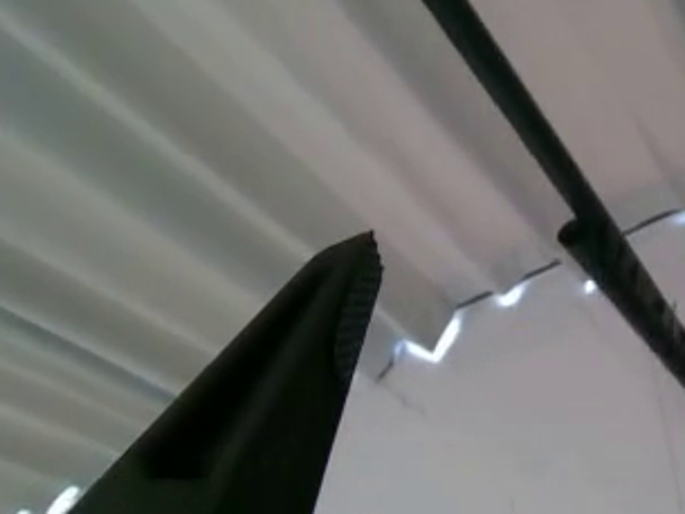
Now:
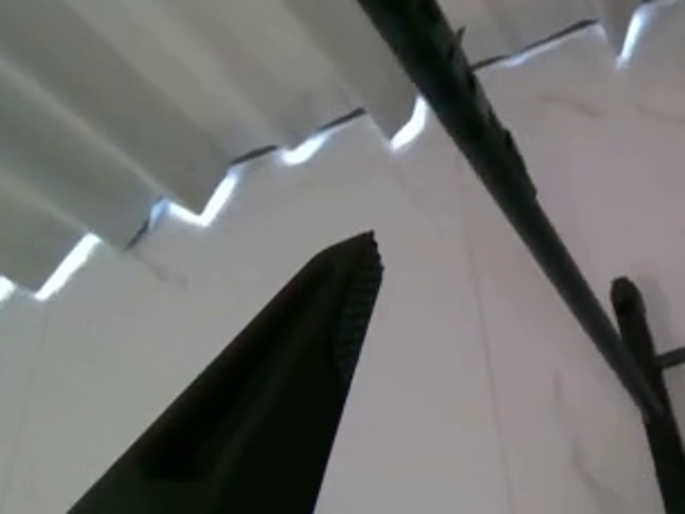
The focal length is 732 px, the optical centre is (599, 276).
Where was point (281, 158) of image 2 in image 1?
[496, 301]
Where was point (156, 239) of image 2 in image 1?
[398, 371]
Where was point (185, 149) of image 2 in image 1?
[420, 298]
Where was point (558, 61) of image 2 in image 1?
out of view
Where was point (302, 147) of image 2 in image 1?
[511, 292]
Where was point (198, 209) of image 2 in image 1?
[431, 347]
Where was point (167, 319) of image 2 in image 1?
[411, 441]
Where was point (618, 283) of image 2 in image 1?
out of view
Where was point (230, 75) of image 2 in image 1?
[458, 244]
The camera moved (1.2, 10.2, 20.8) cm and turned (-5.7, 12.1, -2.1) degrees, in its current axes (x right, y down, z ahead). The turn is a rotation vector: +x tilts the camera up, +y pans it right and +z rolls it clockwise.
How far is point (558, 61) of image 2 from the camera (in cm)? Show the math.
Same point in image 1: out of view, so can't triangulate
Estimated depth ~ 125.6 cm
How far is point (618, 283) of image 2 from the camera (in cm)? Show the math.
Same point in image 1: out of view, so can't triangulate
Estimated depth ~ 96.8 cm
